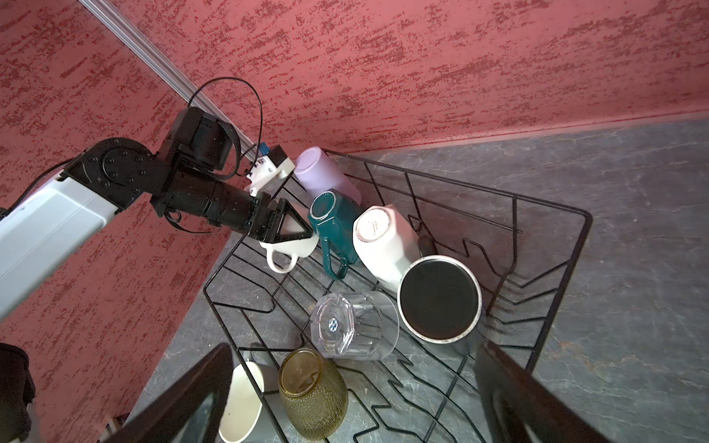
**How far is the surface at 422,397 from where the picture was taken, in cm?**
It's 30.9 cm away.

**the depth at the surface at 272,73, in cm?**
About 53.4 cm.

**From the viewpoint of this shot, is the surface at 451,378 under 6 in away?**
no

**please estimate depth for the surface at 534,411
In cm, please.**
I'd say 6.0 cm.

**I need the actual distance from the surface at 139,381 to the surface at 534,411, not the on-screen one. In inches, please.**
Just about 34.7 in.

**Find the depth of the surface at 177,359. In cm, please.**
Depth: 57.5 cm.

